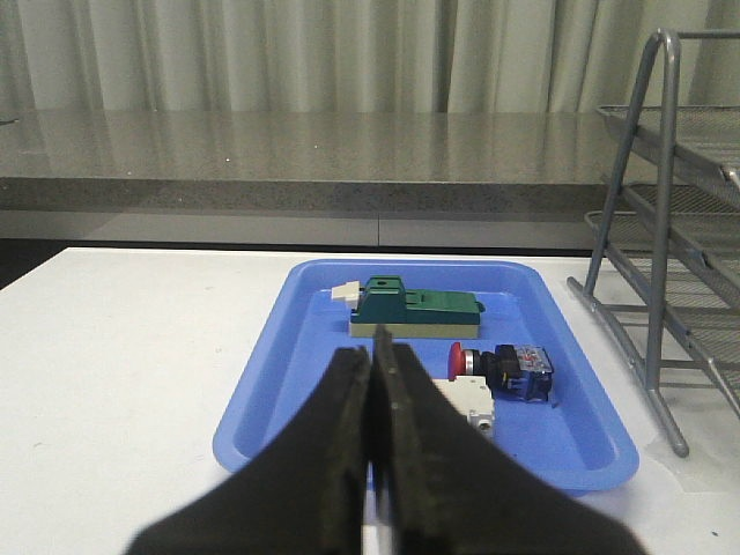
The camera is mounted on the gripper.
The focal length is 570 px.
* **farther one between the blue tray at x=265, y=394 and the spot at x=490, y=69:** the spot at x=490, y=69
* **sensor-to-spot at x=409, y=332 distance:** 20.7in
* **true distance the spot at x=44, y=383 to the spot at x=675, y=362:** 20.2in
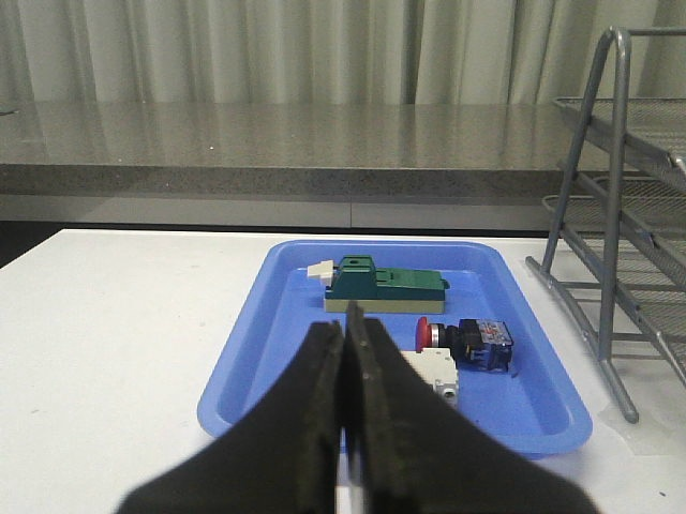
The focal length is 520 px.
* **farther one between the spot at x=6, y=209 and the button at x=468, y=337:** the spot at x=6, y=209
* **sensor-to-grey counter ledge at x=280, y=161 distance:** 28.9in
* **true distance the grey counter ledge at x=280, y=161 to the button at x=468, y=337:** 15.9in
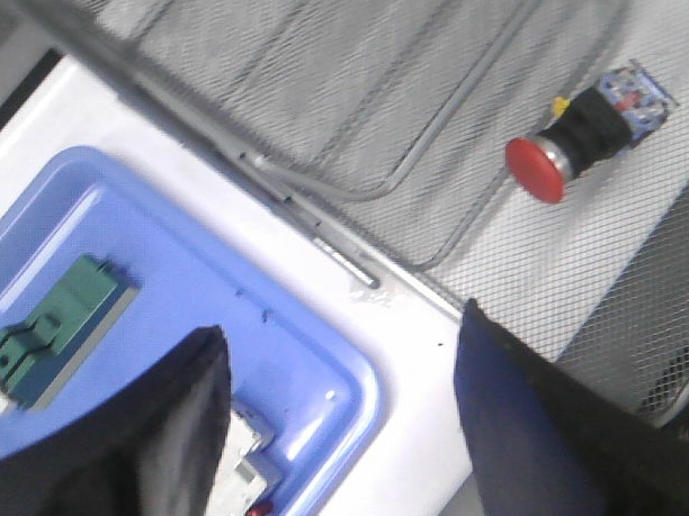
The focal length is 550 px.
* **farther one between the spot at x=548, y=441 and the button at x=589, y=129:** the button at x=589, y=129
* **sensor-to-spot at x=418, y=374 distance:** 15.2in
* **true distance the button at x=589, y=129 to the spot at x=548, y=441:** 8.9in
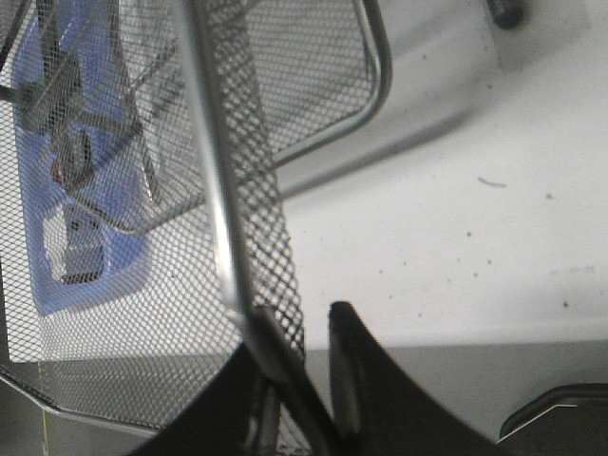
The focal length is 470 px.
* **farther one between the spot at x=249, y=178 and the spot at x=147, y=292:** the spot at x=147, y=292
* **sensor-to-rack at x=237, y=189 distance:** 3.2in
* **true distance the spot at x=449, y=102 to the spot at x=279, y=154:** 2.7in
